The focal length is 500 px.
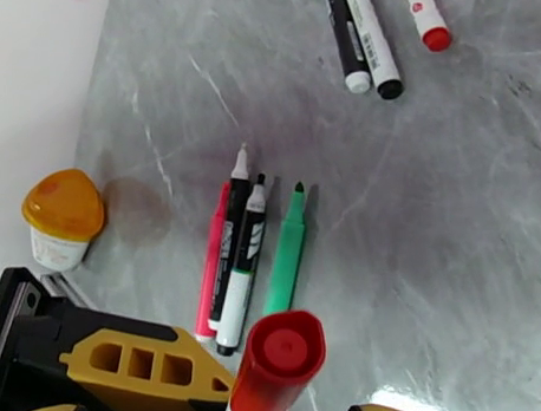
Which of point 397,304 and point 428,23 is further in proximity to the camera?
point 397,304

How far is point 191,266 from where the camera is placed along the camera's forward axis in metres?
0.417

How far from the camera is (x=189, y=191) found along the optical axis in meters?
0.431

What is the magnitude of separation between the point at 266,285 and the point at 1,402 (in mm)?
228

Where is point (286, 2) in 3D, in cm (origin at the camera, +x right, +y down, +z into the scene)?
(1.5, -15.2, 35.7)

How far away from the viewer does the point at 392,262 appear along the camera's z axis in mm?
271

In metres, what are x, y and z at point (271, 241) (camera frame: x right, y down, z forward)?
(0.001, 0.025, 0.348)

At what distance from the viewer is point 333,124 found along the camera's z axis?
0.314 m

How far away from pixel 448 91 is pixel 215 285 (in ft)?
0.696

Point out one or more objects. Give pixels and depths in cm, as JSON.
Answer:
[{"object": "small orange-lidded tub", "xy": [62, 216], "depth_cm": 52.1}, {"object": "pinkish-red pen", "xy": [214, 265], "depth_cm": 37.1}, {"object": "green pen", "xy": [286, 253], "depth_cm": 31.9}, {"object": "red cap", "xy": [274, 369], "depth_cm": 9.3}]

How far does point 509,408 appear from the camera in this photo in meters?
0.205

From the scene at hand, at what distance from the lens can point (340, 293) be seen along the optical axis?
0.296 meters

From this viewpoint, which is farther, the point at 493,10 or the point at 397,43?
the point at 397,43

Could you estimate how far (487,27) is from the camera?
23.3cm

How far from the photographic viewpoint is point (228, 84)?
404 millimetres

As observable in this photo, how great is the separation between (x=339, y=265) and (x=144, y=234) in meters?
0.248

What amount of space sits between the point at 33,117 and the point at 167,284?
0.396 meters

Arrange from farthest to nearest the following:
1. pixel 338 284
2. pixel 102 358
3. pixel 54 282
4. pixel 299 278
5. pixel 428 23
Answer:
pixel 54 282, pixel 299 278, pixel 338 284, pixel 428 23, pixel 102 358
